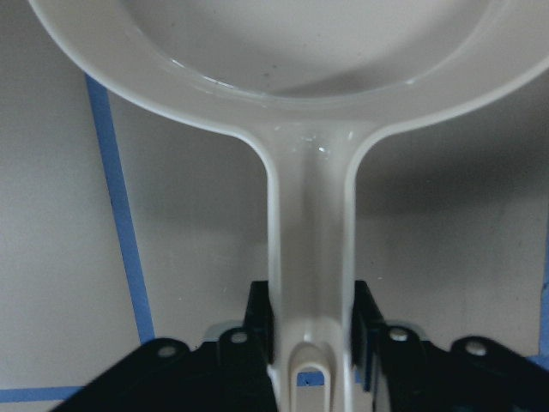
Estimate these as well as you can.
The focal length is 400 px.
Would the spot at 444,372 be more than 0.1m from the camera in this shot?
no
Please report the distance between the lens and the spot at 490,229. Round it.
The depth is 0.22m.
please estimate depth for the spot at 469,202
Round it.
Around 0.21m.
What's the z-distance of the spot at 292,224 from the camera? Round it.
It's 0.15m away.
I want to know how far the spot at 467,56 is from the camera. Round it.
Around 0.18m.
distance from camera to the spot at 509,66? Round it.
About 0.15m.
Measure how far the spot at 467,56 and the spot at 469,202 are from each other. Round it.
0.07m
